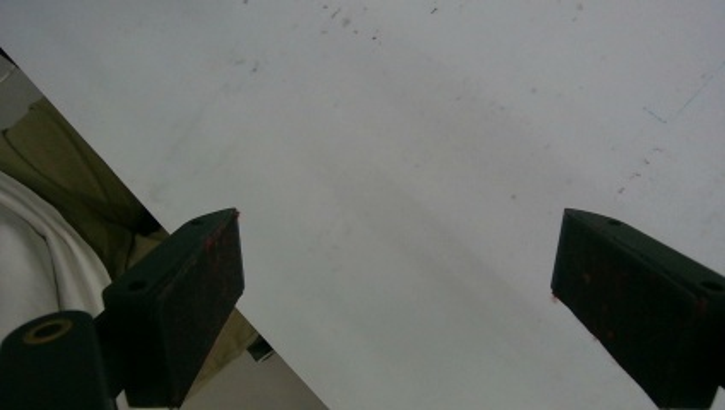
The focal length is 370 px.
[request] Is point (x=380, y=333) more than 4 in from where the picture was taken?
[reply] Yes
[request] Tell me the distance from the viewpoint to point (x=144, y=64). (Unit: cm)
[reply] I'd estimate 25.1 cm.
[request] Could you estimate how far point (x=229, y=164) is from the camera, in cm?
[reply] Looks like 22.9 cm.
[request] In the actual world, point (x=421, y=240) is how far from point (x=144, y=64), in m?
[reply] Best guess: 0.219 m.
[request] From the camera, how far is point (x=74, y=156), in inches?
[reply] I'd estimate 13.5 in.
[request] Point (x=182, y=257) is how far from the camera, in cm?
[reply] Estimated at 7.4 cm.
